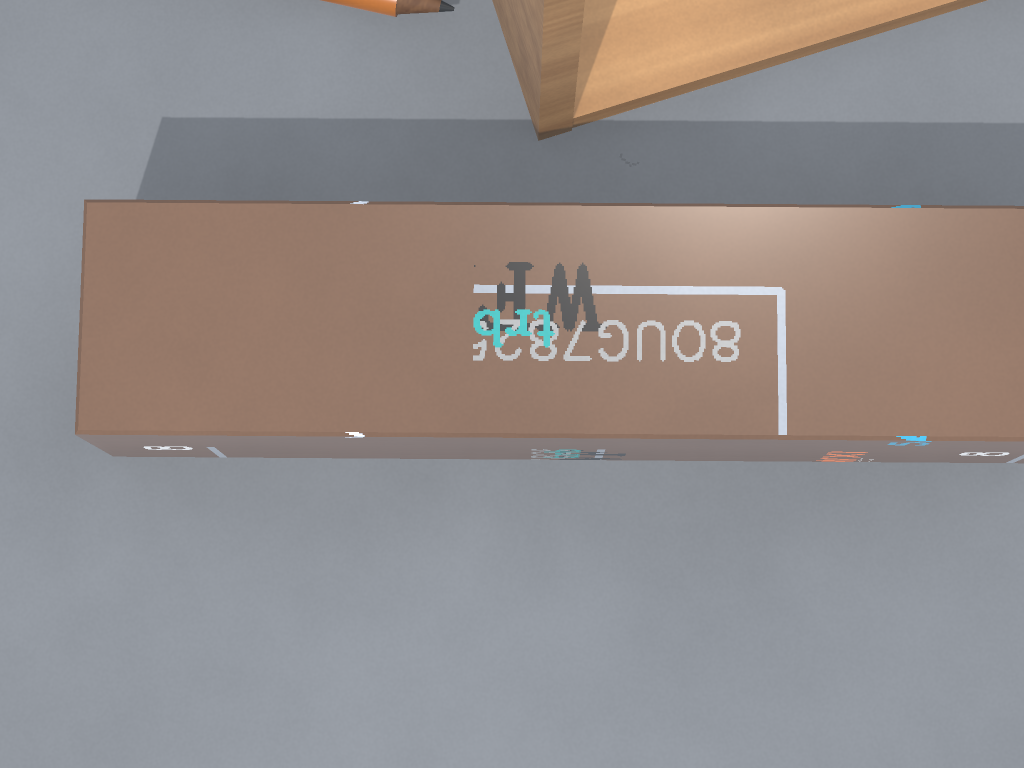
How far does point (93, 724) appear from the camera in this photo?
0.420m

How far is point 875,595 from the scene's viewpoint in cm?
42.4

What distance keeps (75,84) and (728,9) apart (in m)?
0.144

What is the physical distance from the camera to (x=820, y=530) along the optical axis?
0.426 m

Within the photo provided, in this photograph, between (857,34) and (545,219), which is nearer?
(545,219)

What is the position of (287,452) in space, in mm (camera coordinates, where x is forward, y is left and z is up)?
(417, 47, -14)

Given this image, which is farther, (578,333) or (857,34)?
(857,34)

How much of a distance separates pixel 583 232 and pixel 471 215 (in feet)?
0.073

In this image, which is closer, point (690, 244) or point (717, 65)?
point (690, 244)

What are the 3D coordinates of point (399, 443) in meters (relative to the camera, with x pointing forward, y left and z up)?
(0.400, 0.022, -0.012)

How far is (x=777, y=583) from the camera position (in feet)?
1.391

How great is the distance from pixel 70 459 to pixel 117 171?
0.209 ft

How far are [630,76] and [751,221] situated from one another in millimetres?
55

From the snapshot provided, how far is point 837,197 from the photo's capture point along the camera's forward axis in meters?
0.436

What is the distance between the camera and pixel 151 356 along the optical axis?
391mm

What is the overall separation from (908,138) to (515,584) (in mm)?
130

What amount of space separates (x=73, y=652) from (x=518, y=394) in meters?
0.113

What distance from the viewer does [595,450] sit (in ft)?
1.344

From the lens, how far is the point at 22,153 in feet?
1.438

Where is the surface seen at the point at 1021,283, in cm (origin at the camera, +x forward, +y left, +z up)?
(39.3, -10.0, 2.0)

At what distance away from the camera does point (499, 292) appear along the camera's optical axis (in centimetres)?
39.3
